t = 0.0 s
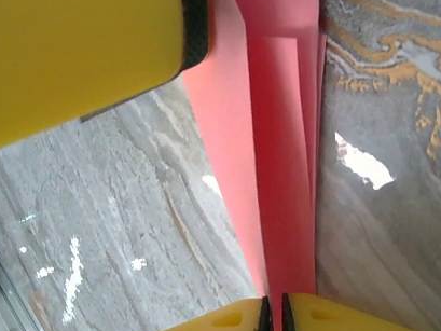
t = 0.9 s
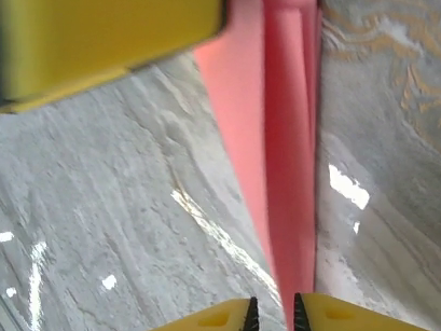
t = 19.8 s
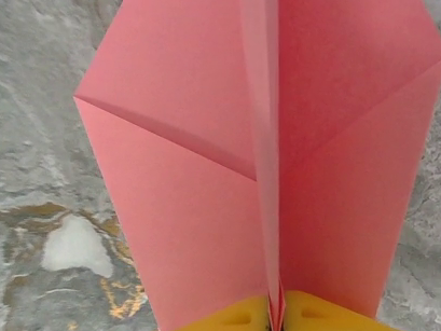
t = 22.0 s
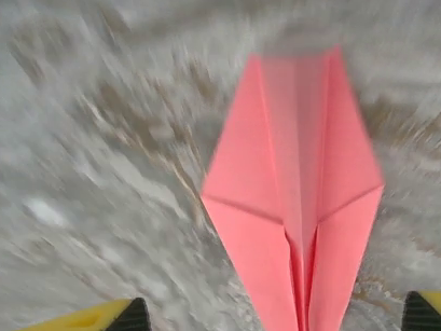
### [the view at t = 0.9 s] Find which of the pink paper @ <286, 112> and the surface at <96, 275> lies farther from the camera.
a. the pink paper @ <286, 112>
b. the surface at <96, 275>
b.

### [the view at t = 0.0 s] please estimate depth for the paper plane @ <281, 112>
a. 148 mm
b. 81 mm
b.

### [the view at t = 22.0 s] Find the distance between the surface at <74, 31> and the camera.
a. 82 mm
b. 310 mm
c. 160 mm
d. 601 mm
b.

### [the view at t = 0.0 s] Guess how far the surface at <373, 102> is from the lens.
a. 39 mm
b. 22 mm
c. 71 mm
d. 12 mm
c.

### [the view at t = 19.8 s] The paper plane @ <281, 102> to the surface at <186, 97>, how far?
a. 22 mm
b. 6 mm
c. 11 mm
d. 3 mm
a.

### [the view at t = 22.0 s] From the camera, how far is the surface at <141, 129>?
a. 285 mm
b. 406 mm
a.

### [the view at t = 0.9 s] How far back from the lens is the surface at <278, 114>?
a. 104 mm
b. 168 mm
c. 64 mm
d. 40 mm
a.

